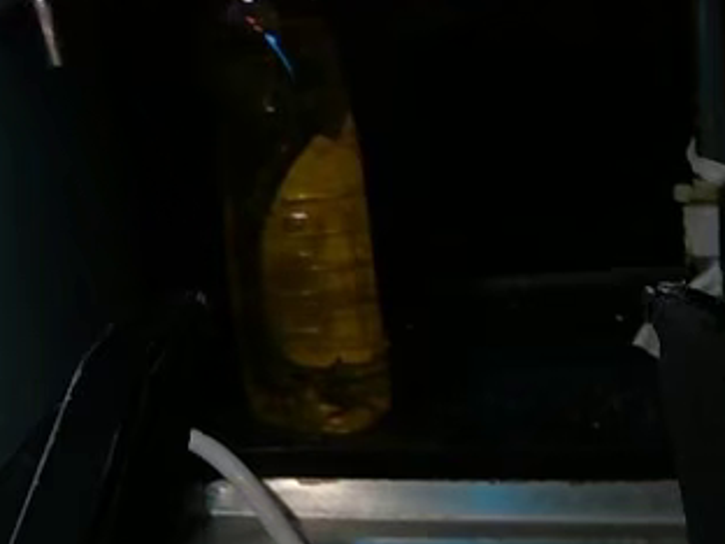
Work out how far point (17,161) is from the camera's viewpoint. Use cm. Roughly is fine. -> approximately 44 cm
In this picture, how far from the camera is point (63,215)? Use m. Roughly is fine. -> approximately 0.46 m
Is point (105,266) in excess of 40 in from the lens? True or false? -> false
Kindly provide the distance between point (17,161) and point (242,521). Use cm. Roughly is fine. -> approximately 20 cm
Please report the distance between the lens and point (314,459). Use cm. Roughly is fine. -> approximately 48 cm
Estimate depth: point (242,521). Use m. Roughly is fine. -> approximately 0.46 m
